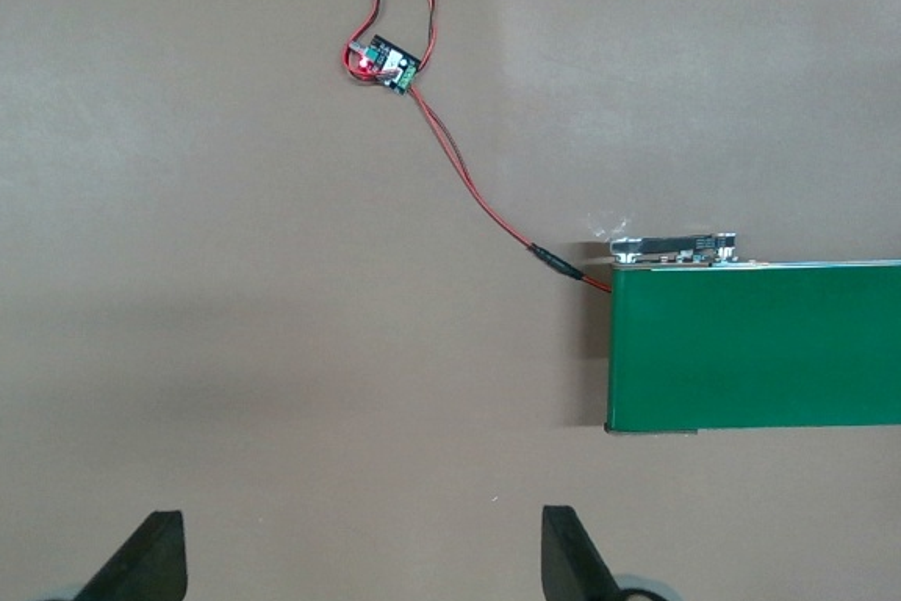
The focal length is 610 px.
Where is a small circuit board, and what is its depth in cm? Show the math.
Location: (388, 58)
Opposite edges: (365, 51), (412, 78)
Size in the image = sqrt((412 - 365)^2 + (78 - 51)^2) = 54 px
True size ≈ 5.0 cm
Distance = focal length * true size / size in the image = 610 * 5.0 / 54 = 56.5 cm
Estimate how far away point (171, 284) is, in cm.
60.1
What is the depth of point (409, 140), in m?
0.58
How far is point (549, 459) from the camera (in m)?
0.63
